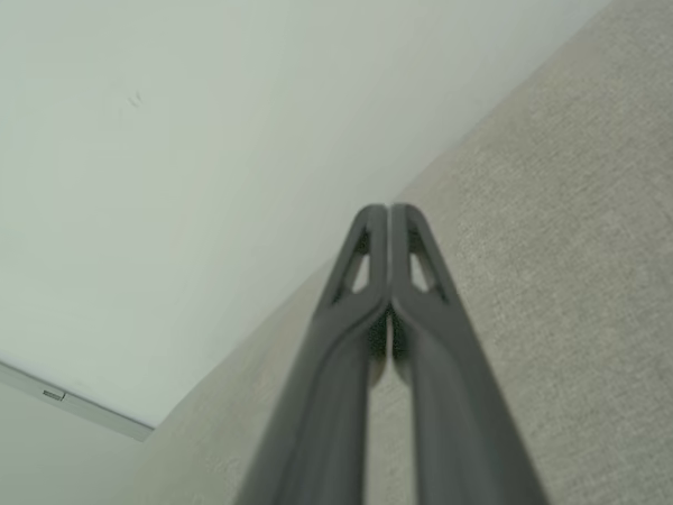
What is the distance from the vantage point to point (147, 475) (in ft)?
2.08

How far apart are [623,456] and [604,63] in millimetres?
230

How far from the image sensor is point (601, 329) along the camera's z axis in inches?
8.46

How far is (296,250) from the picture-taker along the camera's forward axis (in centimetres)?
80.1

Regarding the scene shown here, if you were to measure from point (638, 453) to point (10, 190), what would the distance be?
0.82 metres

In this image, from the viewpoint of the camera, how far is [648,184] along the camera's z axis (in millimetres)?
230

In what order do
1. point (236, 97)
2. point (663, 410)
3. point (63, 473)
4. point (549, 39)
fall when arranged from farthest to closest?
point (63, 473), point (236, 97), point (549, 39), point (663, 410)

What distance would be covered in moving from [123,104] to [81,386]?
1.942 ft

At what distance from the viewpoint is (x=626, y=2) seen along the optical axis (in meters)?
0.33

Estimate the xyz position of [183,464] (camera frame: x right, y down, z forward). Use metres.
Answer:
(-0.140, 0.193, 0.541)

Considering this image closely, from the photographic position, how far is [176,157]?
2.365ft

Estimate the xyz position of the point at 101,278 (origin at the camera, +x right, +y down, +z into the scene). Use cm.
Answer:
(-35.4, 3.8, 87.0)

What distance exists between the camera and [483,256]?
30.6cm

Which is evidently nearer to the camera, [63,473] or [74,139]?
[74,139]

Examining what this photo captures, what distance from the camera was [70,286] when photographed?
888 mm

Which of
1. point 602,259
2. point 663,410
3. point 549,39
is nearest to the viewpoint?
point 663,410

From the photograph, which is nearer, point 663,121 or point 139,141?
point 663,121

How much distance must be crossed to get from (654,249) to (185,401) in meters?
0.57

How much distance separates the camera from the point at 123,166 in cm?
73.8

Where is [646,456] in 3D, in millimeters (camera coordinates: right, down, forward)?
(102, 67, 180)

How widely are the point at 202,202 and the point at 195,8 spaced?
10.30 inches

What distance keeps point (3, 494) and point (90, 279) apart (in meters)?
0.42

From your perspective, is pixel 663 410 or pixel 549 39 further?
pixel 549 39
